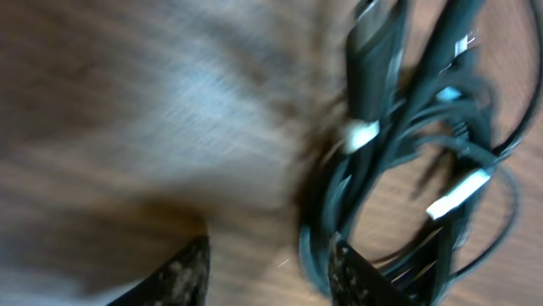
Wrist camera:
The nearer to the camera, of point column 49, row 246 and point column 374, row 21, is point column 49, row 246.
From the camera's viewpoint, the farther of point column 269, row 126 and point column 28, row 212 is point column 269, row 126.
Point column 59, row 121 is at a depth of 2.8 inches.
